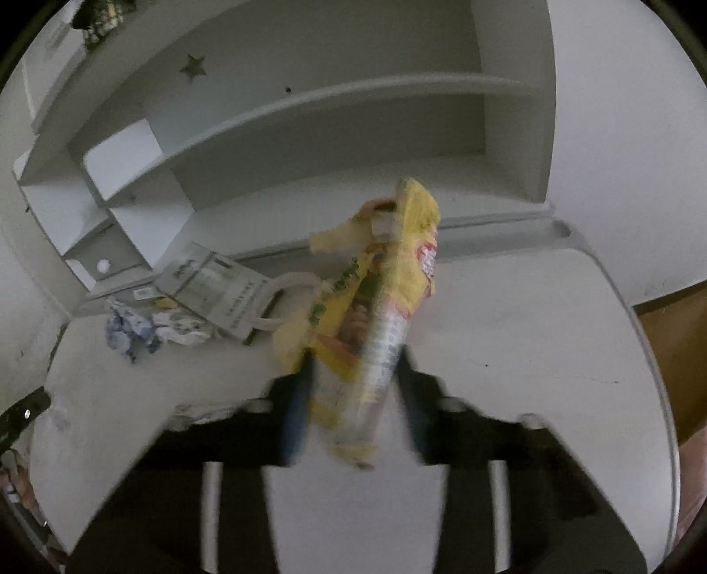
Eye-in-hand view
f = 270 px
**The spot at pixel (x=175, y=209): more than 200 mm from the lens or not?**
Yes

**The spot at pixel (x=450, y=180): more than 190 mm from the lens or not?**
Yes

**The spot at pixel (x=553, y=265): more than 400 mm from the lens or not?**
No

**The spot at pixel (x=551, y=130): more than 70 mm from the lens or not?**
Yes

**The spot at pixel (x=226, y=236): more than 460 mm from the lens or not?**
No

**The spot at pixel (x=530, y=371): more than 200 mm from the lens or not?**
No

